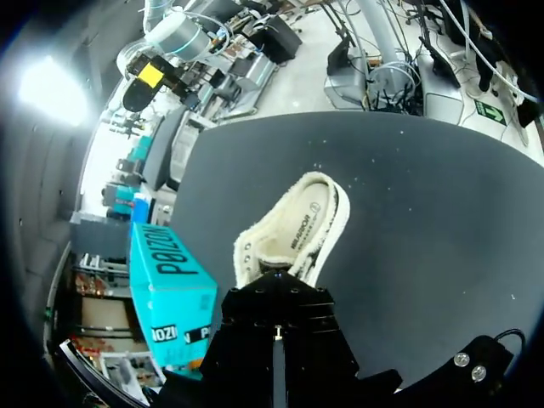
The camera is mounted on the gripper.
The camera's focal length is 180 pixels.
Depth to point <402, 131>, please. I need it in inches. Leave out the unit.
7.5

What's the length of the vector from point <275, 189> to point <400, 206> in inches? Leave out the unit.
8.1

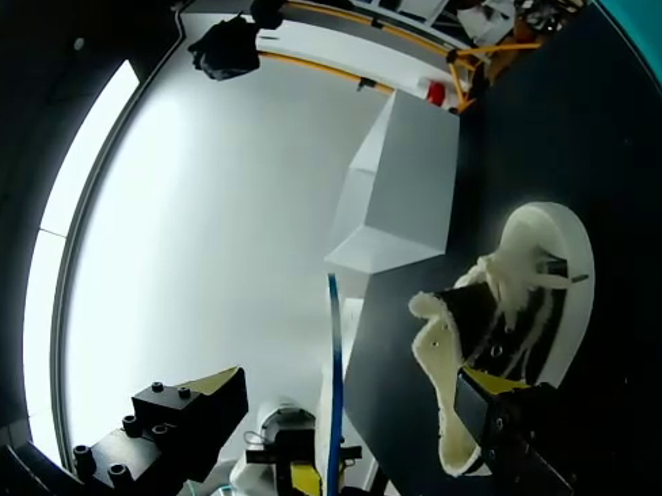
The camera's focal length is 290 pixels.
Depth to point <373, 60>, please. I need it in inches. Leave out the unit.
74.3

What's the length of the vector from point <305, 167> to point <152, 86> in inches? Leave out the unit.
60.4

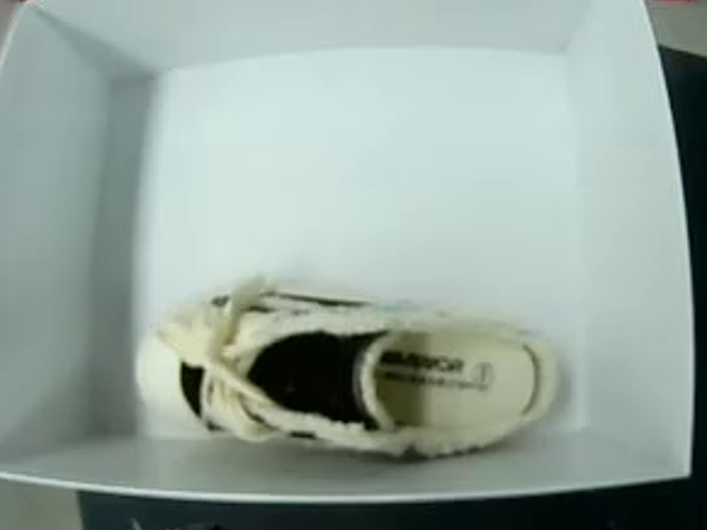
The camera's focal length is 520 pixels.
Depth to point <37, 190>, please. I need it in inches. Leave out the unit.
12.1

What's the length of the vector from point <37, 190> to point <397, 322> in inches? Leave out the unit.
10.3

